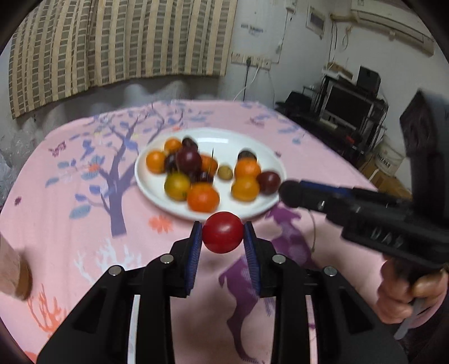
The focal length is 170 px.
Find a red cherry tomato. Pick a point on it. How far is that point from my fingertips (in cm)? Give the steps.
Where the fingertips would meet: at (221, 229), depth ≈ 13.1 cm
Red cherry tomato: at (223, 229), depth ≈ 11.0 cm
Forward = object depth - fingertip depth = 11.0 - 13.1 = -2.1 cm
Right of the fingertips ≈ 0.1 cm
Down from the fingertips ≈ -0.5 cm
Straight-line distance = √(forward² + right² + down²) = √((-2.1)² + 0.1² + (-0.5)²) = 2.2 cm
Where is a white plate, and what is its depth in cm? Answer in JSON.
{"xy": [226, 143], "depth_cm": 37.7}
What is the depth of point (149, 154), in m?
0.269
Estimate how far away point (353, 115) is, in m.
1.021
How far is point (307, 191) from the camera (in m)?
0.118
